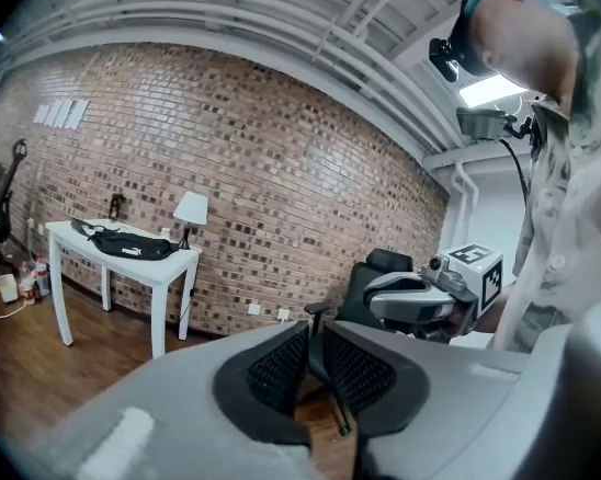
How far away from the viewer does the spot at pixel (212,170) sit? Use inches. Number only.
42.4
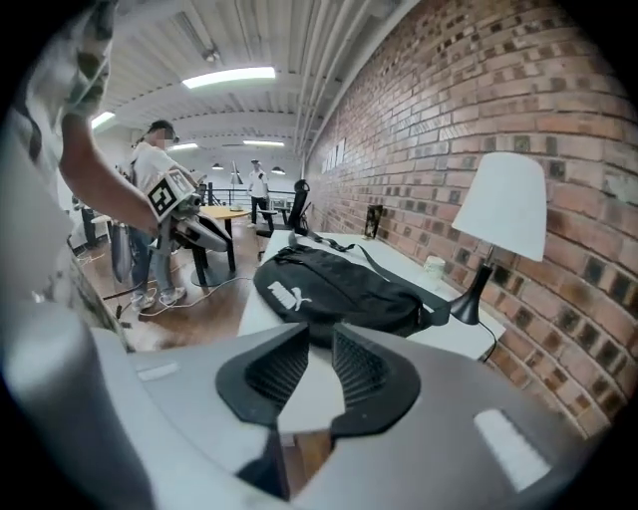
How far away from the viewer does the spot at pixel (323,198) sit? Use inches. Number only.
95.6
